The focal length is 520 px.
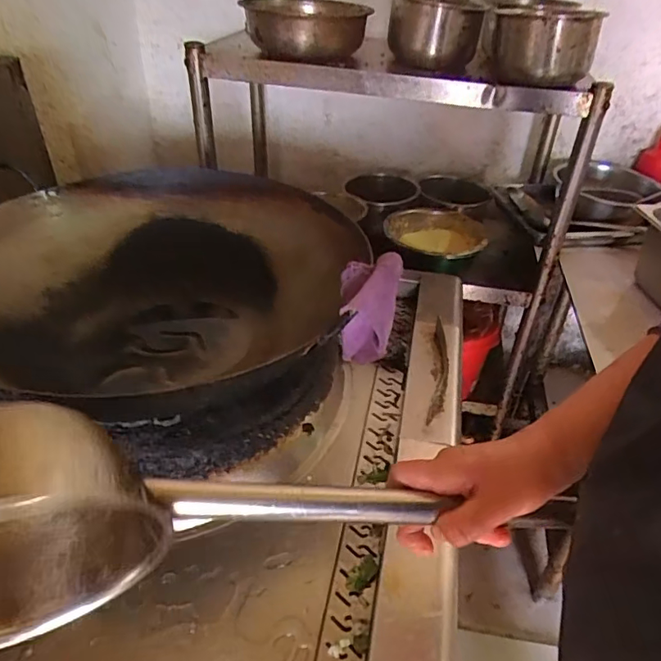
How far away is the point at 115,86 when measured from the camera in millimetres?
1265

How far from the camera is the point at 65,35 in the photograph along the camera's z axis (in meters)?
1.082

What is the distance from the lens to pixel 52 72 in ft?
3.487

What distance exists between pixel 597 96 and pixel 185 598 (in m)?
0.982

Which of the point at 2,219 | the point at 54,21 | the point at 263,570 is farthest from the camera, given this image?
the point at 54,21

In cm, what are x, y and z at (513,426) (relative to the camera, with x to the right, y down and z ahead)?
(59.1, 30.8, 165.0)

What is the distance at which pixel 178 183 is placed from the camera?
849 millimetres

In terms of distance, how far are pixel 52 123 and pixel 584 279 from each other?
1.149 m

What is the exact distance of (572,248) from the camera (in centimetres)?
111.8

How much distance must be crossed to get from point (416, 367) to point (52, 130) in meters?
0.886

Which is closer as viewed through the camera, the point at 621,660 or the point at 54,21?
the point at 621,660

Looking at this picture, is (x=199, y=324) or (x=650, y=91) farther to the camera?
(x=650, y=91)

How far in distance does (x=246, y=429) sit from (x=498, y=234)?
958mm

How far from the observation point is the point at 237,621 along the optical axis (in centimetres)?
53.3

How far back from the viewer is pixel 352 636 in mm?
520

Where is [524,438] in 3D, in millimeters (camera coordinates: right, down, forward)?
(151, 84, 396)

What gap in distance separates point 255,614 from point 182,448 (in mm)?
190

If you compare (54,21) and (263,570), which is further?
(54,21)

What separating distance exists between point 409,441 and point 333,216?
35.8 centimetres

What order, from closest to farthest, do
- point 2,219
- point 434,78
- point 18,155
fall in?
point 2,219 → point 18,155 → point 434,78

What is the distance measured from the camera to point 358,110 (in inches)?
50.94

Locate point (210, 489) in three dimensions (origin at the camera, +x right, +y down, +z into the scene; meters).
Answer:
(-0.075, 0.101, 0.339)

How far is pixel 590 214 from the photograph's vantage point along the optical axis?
1160 millimetres
